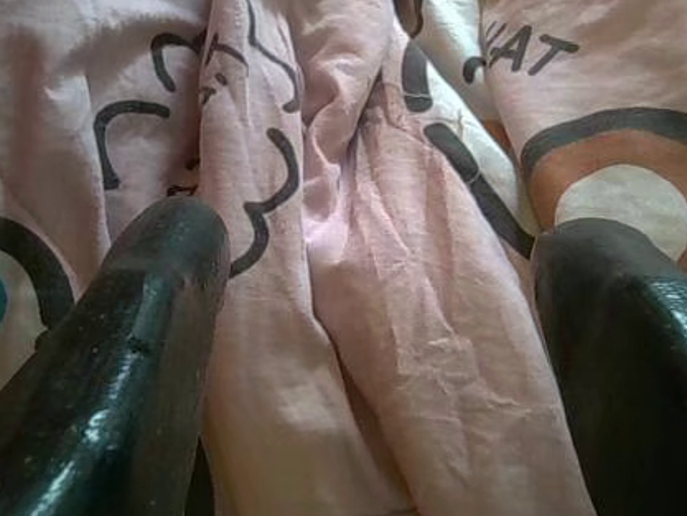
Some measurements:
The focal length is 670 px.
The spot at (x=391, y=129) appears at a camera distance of 0.259 m.
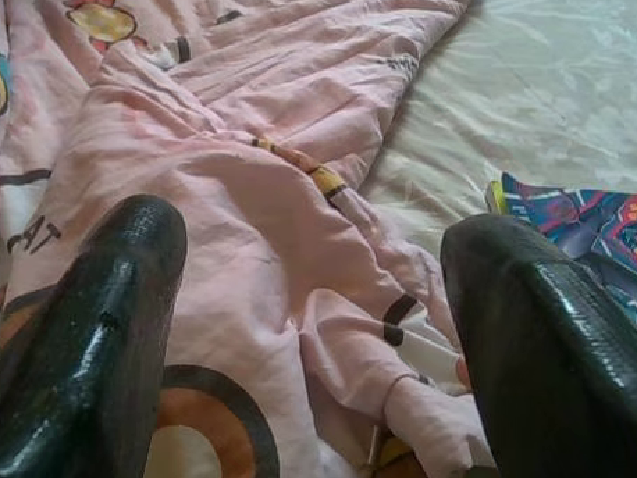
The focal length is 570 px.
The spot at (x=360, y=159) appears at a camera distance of 0.446 m.
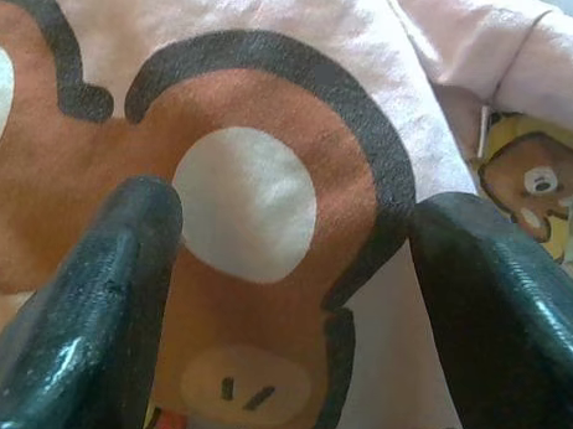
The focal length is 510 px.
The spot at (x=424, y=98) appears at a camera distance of 0.132 m.
